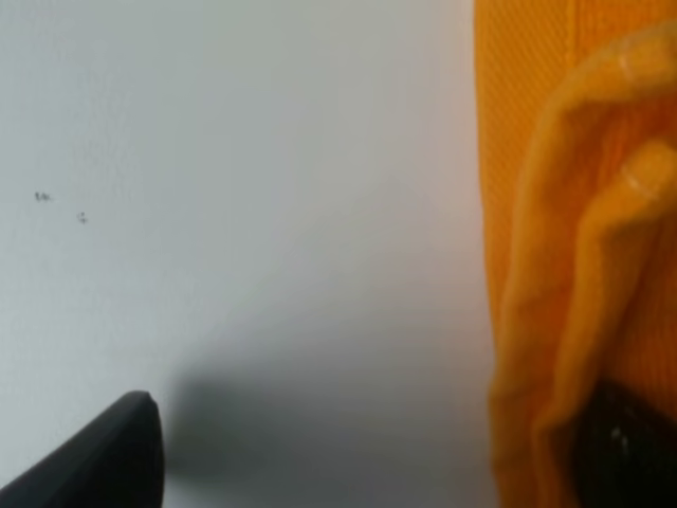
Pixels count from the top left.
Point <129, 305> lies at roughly 4.9 inches from the camera.
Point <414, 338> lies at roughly 5.0 inches from the camera.
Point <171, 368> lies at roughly 4.9 inches from the camera.
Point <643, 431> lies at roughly 3.9 inches from the camera.
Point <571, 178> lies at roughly 4.4 inches from the camera.
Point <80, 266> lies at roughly 4.8 inches from the camera.
